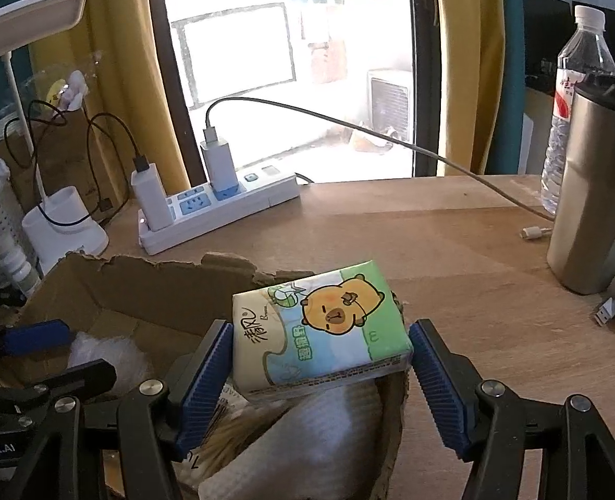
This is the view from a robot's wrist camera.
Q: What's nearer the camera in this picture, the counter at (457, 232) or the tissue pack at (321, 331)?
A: That's the tissue pack.
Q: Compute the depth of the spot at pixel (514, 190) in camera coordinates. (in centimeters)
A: Estimated at 31.9 cm.
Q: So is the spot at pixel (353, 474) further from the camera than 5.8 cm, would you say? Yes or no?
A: yes
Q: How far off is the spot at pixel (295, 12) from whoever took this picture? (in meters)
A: The spot at pixel (295, 12) sits about 1.308 m away.
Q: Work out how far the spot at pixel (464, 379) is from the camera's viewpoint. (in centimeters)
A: Looks like 7.9 cm.
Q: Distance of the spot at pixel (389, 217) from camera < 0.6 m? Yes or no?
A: yes
